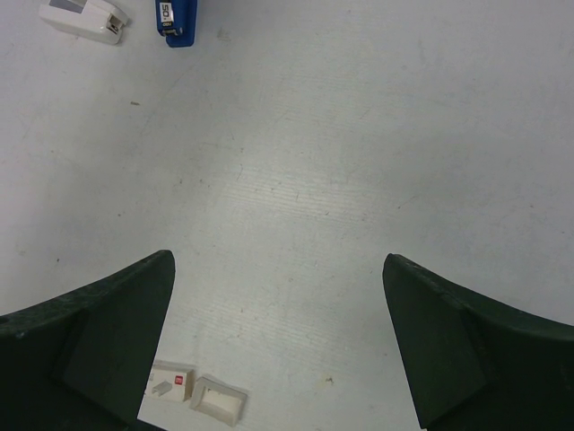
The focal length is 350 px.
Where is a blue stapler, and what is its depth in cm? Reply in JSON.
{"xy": [174, 13], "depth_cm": 37.3}
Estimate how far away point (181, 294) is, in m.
0.386
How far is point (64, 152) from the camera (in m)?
0.428
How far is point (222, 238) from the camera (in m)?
0.381
